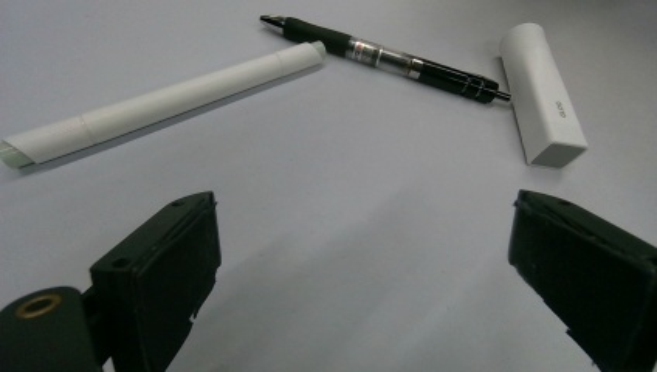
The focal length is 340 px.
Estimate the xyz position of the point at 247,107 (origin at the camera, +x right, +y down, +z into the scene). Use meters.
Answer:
(-0.040, -0.039, 0.165)

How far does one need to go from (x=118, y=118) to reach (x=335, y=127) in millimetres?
95

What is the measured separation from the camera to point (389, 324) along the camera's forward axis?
0.121m

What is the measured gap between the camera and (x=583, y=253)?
6.5cm

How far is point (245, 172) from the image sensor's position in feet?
0.480

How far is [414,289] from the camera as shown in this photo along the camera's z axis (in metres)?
0.129

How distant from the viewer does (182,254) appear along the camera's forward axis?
71 millimetres

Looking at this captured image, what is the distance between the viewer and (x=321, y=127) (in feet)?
0.541

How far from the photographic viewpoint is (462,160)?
6.52 inches

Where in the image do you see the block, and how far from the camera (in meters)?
(543, 93), 0.168 meters

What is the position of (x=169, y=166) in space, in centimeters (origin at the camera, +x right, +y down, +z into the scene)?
(-6.8, -0.8, 14.3)

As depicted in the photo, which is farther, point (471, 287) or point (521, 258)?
point (471, 287)

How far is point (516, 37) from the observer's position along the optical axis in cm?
19.4

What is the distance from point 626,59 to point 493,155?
0.157 m

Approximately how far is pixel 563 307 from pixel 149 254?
85mm

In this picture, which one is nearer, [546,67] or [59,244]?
[59,244]

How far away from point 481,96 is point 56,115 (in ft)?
0.685

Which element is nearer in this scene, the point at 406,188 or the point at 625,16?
the point at 406,188

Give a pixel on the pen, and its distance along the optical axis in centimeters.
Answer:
(388, 59), 18.6 centimeters

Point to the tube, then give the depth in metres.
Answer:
(163,99), 0.148 metres
